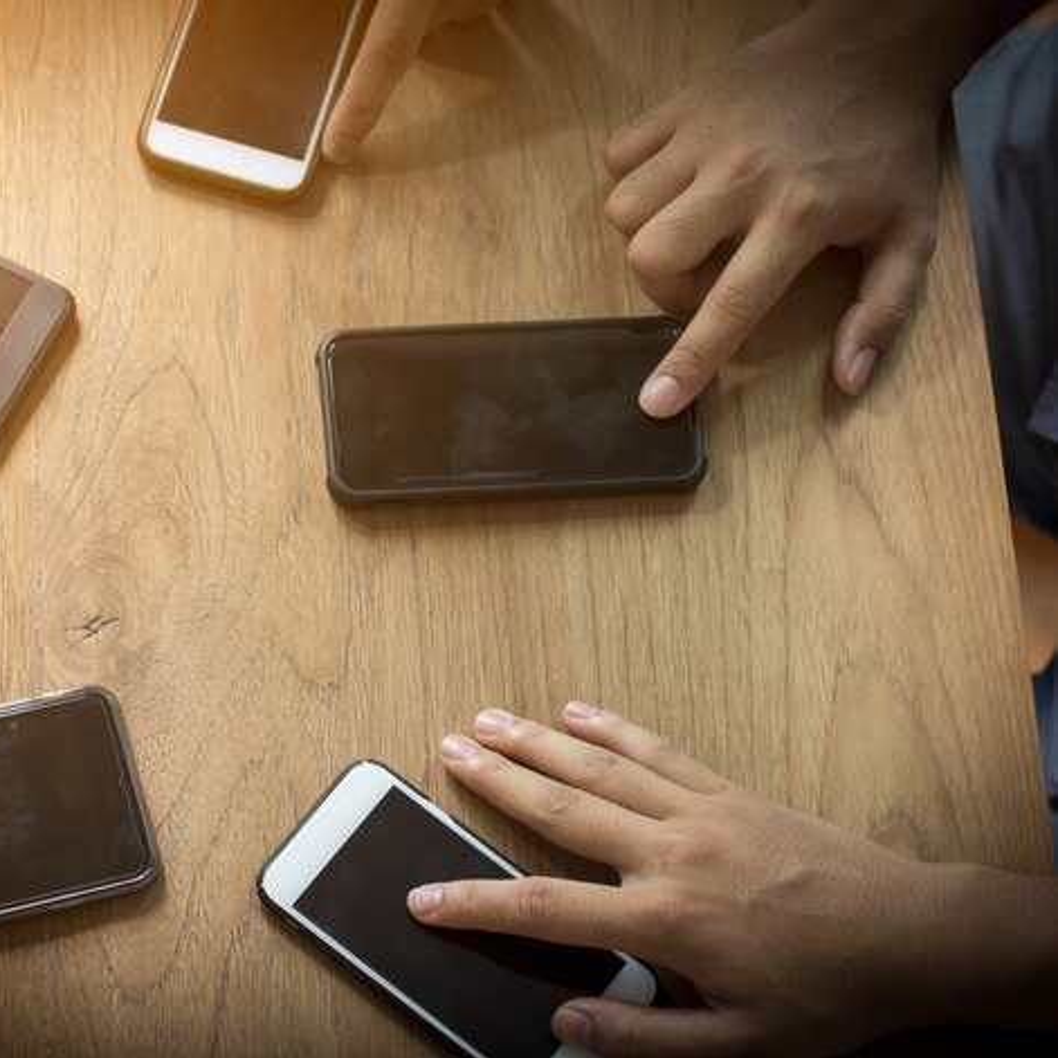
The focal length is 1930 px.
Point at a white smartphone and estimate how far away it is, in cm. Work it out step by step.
Location: (412, 955)
Edge pixels: (299, 825), (591, 1054)
Size in the image = √((591 - 299)² + (1054 - 825)²) = 371 px
Physical size ≈ 13.9 cm
Distance from the camera = focal length · physical size / size in the image = 1930 · 13.9 / 371 = 72.3 cm
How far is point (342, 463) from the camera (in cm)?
75.8
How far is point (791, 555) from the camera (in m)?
0.763
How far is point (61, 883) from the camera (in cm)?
71.7
